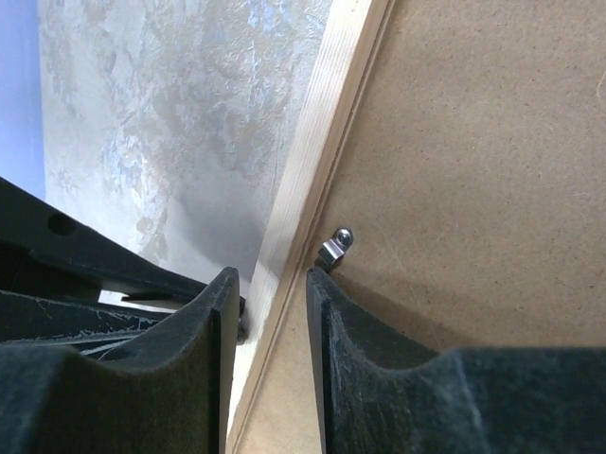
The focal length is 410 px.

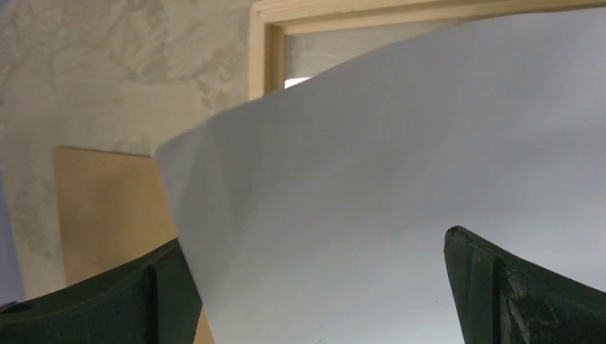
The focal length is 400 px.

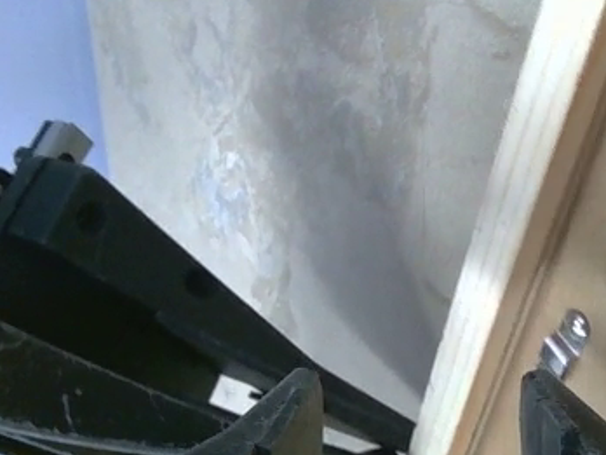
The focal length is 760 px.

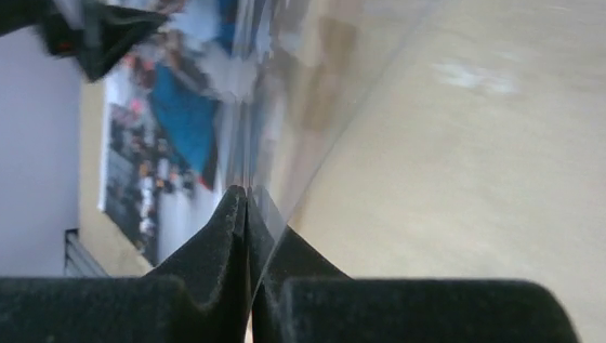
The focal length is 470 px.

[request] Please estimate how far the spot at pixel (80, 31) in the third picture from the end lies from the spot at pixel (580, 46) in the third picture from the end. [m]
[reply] 0.459
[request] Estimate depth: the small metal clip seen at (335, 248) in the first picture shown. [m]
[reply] 0.145
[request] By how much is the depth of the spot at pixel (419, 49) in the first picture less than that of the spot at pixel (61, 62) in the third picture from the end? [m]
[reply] 0.361
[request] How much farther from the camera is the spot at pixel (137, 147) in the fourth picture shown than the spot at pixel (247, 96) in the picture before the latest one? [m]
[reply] 0.251
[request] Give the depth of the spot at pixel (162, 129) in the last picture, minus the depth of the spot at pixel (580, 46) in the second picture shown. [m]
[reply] 0.338
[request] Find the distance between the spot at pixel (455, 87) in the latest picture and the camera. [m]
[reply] 0.270
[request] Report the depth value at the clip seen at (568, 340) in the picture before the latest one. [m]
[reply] 0.158
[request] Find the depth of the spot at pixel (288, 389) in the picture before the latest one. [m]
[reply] 0.131
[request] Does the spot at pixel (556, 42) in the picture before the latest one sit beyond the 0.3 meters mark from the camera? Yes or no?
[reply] No
